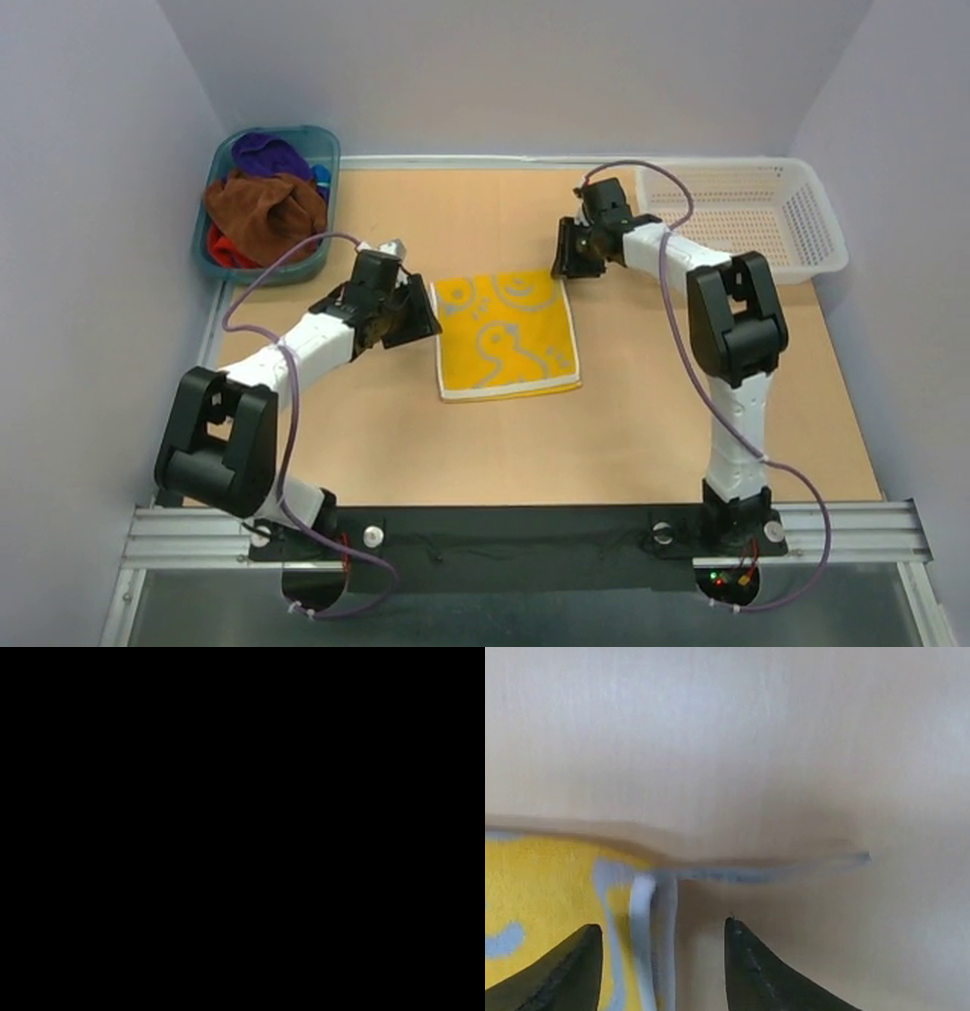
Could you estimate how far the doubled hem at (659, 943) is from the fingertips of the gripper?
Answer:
1.5 centimetres
